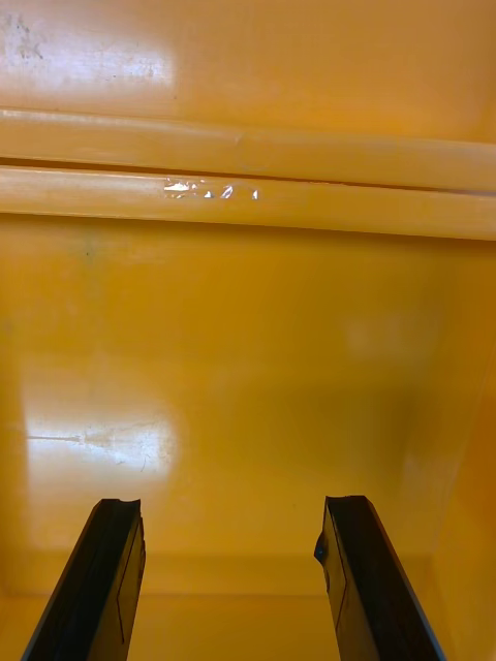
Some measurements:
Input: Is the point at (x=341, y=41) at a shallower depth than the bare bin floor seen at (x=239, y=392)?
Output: yep
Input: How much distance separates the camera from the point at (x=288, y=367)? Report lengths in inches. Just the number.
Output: 9.0
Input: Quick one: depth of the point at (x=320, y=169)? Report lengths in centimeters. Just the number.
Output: 13.3
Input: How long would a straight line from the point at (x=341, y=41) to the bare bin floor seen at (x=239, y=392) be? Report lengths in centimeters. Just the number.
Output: 17.9
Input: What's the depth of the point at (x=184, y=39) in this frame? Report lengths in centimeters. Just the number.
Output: 17.3
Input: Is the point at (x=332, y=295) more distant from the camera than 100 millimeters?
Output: yep
